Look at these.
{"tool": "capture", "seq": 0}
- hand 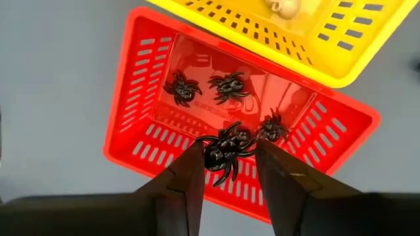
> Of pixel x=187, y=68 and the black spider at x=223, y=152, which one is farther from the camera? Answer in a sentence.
Pixel x=187, y=68, it's more distant.
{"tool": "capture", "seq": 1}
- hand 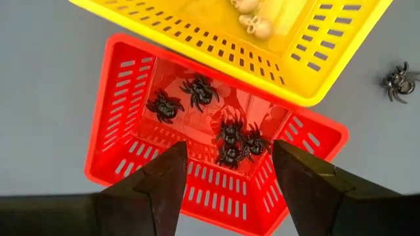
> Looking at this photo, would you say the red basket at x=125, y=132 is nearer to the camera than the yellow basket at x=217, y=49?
No.
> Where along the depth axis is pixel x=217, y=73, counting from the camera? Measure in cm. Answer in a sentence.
I'd estimate 12.0 cm.
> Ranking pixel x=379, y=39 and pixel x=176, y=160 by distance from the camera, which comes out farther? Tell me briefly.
Farther: pixel x=379, y=39
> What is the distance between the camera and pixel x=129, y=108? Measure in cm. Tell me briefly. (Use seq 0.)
Roughly 15.7 cm.
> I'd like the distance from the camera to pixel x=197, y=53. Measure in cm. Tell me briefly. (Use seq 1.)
Depth: 11.7 cm.
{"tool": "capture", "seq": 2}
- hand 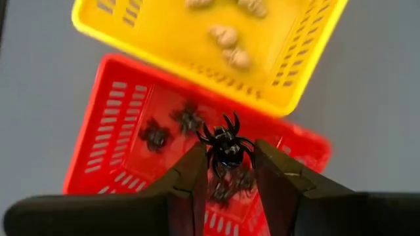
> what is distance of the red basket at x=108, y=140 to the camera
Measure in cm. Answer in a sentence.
The red basket at x=108, y=140 sits about 17.1 cm away.
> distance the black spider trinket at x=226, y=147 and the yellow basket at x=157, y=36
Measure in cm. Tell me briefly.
roughly 13.1 cm
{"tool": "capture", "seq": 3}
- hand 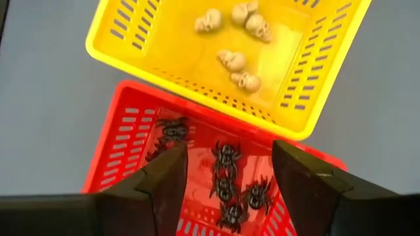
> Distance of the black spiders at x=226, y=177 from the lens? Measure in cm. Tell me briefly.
Approximately 18.9 cm.
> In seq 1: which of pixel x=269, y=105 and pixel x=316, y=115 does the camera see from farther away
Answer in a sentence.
Pixel x=269, y=105 is farther.
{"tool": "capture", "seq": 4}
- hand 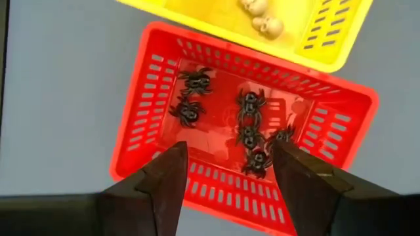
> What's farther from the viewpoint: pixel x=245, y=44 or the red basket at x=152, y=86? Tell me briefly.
Looks like the red basket at x=152, y=86.
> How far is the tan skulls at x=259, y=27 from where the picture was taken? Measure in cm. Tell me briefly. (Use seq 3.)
16.8 cm from the camera.
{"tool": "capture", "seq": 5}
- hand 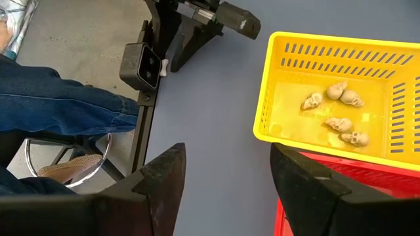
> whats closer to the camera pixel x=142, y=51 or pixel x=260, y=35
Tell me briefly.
Looks like pixel x=142, y=51.
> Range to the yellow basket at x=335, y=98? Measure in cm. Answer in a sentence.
Its depth is about 23.7 cm.
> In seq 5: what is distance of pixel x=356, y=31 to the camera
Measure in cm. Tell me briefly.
About 26.1 cm.
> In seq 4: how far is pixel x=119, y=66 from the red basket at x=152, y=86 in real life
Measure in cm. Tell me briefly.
About 6.1 cm.
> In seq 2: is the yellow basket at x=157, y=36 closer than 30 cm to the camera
Yes.
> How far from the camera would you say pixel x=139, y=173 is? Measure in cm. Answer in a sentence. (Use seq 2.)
It's roughly 20.1 cm from the lens.
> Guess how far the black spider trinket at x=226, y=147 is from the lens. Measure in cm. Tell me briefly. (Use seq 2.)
Estimated at 10.1 cm.
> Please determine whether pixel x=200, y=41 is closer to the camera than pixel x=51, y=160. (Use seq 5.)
Yes.
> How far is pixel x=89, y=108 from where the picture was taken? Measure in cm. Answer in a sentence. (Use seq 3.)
It's 20.1 cm away.
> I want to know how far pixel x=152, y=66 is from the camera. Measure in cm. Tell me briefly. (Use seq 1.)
About 17.5 cm from the camera.
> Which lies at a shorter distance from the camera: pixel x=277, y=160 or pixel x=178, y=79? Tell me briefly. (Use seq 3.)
Pixel x=277, y=160, by the look of it.
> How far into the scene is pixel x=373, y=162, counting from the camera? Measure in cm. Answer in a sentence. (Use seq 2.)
Pixel x=373, y=162 sits about 17.1 cm away.
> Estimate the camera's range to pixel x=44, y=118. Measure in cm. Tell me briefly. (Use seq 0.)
22.8 cm or so.
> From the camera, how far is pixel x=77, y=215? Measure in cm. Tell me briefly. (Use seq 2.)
3.5 cm from the camera.
